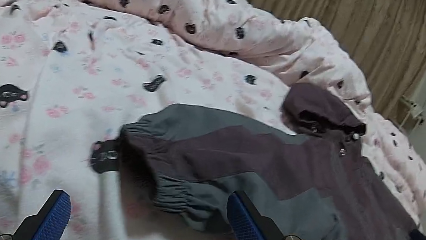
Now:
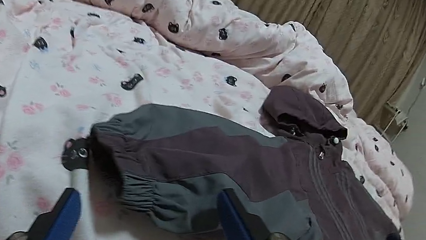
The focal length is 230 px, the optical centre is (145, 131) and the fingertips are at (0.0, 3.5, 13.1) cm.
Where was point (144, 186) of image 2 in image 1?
[177, 187]
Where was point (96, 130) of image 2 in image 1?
[126, 131]
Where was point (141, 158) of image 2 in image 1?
[172, 159]
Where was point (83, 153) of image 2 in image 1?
[113, 155]
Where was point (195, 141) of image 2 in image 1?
[221, 140]
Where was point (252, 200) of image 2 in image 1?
[279, 198]
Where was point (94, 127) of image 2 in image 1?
[123, 128]
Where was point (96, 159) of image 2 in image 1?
[125, 161]
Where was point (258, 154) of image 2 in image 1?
[282, 152]
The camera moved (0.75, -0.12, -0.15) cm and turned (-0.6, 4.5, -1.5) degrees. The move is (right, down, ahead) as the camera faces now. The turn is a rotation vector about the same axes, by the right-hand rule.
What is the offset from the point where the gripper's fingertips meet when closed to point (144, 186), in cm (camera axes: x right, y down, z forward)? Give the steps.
Same point in image 1: (177, 187)
Lens distortion: too large to triangulate
Depth by eye ~ 12.5 cm
Right of the camera = (x - centre x) * depth / focal length = (144 - 145) * 12.5 / 230 = -0.1 cm
Down from the camera = (y - centre y) * depth / focal length = (186 - 131) * 12.5 / 230 = 3.0 cm
Offset = (right, down, depth) - fingertips = (-0.1, 3.0, 12.5) - (0.0, 3.5, 13.1) = (-0.1, -0.5, -0.6) cm
Would the fingertips close on that exact spot? yes
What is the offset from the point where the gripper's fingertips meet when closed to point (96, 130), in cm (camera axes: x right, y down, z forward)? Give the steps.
Same point in image 1: (126, 131)
Lens distortion: small
With the camera's turn undone = (126, 131) rotated by (0.6, -4.5, 1.5) degrees = (108, 128)
Shift in x = 108 - 96 = 12 px
Pixels from centre = 108 - 145 = -37 px
Depth = (focal length * move right - pixels from centre * move ahead) / shift = (230 * 0.75 - (-37) * (-0.15)) / 12 = (172.5 - 5.55) / 12 = 166.95 / 12 = 13.9 cm
Right of the camera = (x - centre x) * depth / focal length = (96 - 145) * 13.9 / 230 = -3.0 cm
Down from the camera = (y - centre y) * depth / focal length = (130 - 131) * 13.9 / 230 = -0.1 cm
Offset = (right, down, depth) - fingertips = (-3.0, -0.1, 13.9) - (0.0, 3.5, 13.1) = (-3.0, -3.6, 0.8) cm
Would the fingertips close on that exact spot? no
